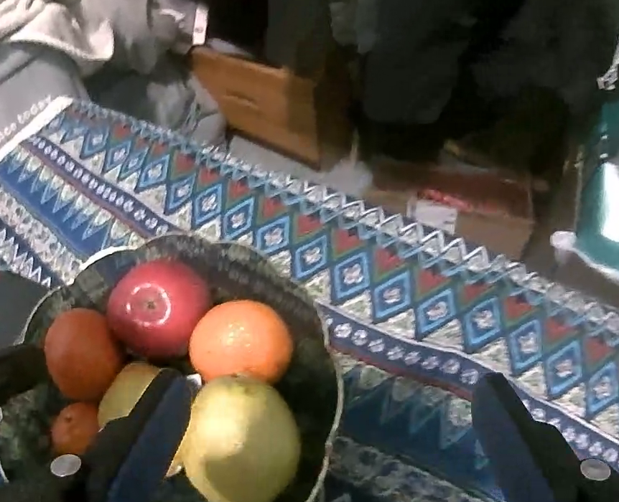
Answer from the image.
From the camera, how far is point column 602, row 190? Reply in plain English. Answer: 381 millimetres, roughly.
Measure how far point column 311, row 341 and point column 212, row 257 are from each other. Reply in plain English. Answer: Estimated: 100 millimetres.
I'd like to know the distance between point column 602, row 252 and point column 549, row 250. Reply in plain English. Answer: It comes to 85 millimetres.
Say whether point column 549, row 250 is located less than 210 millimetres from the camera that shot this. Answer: No.
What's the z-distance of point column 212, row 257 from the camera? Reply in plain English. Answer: Point column 212, row 257 sits about 315 millimetres away.
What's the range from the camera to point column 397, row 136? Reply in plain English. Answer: About 770 millimetres from the camera.
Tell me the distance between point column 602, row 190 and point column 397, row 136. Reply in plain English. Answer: They're about 438 millimetres apart.
